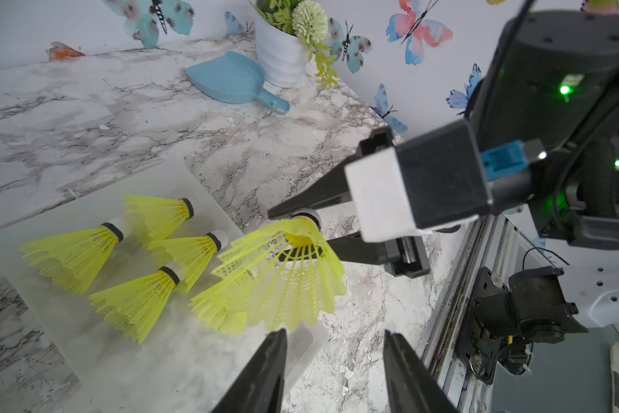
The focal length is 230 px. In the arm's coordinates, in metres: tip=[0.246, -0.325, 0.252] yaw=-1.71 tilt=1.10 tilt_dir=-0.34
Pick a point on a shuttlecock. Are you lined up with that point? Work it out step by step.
Shuttlecock: pixel (69, 257)
Spot straight below the gripper: (263, 364)
Offset right in the picture ~ -0.199 m
Offset up in the picture ~ 0.079 m
Picture right, in the arm's axes = (cos(yaw), sin(yaw)) = (cos(-1.71), sin(-1.71)) = (-0.139, -0.990)
Picture up, in the arm's axes = (-sin(yaw), cos(yaw)) = (0.990, -0.139)
Move = offset right * picture right + offset up * picture up = -0.199 * (-0.139, -0.990) + 0.079 * (0.990, -0.139) = (0.106, 0.186) m
Goal = tip + move = (0.246, -0.325) + (0.106, 0.186) = (0.352, -0.139) m
Length of the move = sqrt(0.106**2 + 0.186**2) = 0.214 m
Lined up (within 0.02 m)? 0.214 >= 0.02, so no
